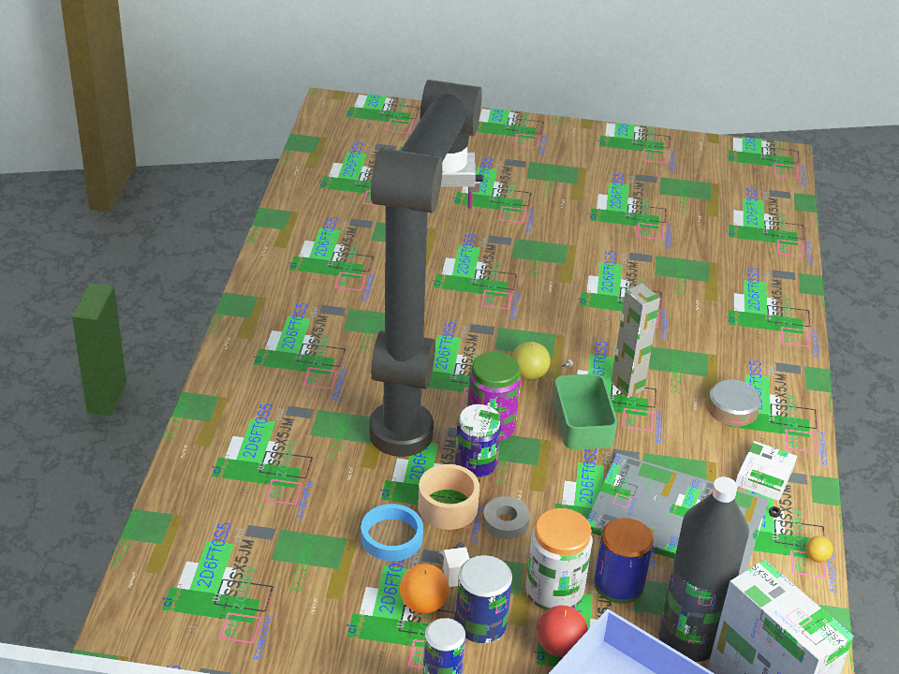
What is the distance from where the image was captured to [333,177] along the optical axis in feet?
9.671

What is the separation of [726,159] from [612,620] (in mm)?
1308

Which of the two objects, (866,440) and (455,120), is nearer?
(455,120)

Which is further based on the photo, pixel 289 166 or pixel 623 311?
pixel 289 166

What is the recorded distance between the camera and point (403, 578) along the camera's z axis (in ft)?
6.907

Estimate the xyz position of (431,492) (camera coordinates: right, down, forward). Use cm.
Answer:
(-2.8, 24.2, 229.9)

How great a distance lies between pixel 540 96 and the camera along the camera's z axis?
4.466 meters

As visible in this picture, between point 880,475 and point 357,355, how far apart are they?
1.582 meters

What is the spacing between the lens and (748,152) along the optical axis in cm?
308.6

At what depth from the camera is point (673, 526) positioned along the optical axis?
2.253 metres

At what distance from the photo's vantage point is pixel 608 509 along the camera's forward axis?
2.274 meters

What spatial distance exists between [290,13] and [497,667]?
255.4cm

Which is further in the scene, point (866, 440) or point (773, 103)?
point (773, 103)

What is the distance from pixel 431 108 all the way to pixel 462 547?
66.8 cm

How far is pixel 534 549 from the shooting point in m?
2.078

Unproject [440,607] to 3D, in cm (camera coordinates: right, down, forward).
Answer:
(-1.3, 38.4, 210.4)

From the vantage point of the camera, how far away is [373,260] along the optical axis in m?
2.746
